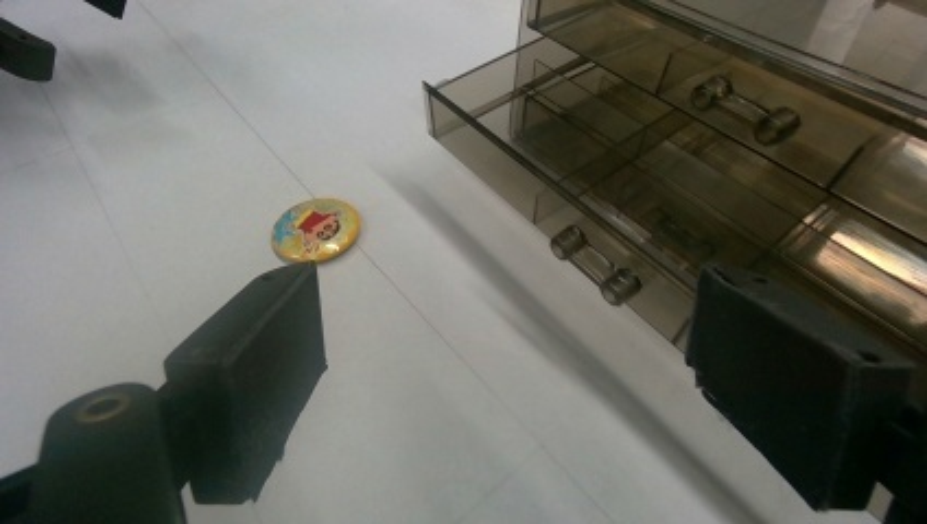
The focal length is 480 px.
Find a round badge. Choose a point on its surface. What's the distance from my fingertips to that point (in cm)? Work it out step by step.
Where the fingertips would meet: pixel (500, 289), depth ≈ 11.2 cm
Round badge: pixel (318, 228), depth ≈ 23.4 cm
Ahead = object depth - fingertip depth = 23.4 - 11.2 = 12.2 cm
Right of the fingertips ≈ -8.0 cm
Down from the fingertips ≈ -2.3 cm
Total distance = sqrt(ahead^2 + right^2 + down^2) = sqrt(12.2^2 + (-8.0)^2 + (-2.3)^2) = 14.8 cm
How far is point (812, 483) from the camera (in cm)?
6.8
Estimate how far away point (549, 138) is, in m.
0.26
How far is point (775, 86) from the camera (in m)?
0.15
